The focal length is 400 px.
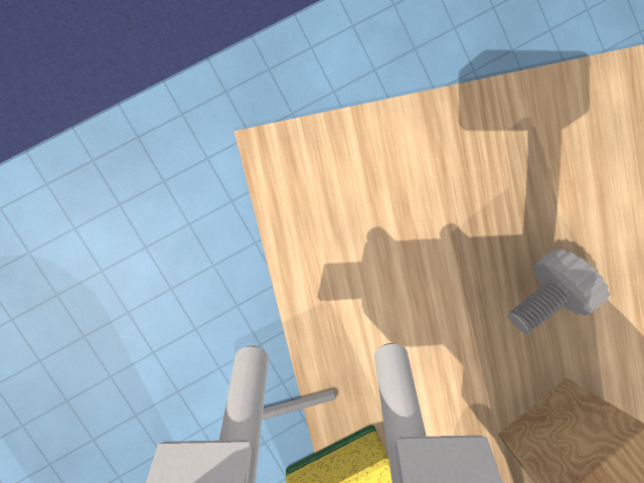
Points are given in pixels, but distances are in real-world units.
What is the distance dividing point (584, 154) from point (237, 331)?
23.6cm

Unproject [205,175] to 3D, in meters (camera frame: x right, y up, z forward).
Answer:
(-0.064, 0.036, 0.222)

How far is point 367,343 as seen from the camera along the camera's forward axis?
0.790 ft

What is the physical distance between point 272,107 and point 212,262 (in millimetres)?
93

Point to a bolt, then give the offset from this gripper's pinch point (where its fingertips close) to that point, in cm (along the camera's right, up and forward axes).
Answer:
(560, 289), offset (13.5, 0.3, 11.6)

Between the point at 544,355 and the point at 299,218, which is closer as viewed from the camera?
the point at 299,218

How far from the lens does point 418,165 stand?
9.27 inches

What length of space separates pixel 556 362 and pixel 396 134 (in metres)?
0.18

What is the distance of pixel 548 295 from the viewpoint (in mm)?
226

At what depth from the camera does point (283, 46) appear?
0.22 meters

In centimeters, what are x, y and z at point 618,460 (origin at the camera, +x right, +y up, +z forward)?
(14.9, -11.0, 20.2)

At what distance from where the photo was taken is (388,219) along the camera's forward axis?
0.24 meters

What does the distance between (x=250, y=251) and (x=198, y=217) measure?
3.4cm

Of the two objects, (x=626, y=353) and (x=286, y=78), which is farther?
(x=626, y=353)

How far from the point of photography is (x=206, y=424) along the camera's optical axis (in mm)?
234

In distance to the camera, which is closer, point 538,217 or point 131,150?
point 131,150

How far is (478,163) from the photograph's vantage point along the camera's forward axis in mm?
240

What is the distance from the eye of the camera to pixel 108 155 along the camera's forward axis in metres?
0.21

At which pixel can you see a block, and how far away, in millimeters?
(577, 439), 219 millimeters
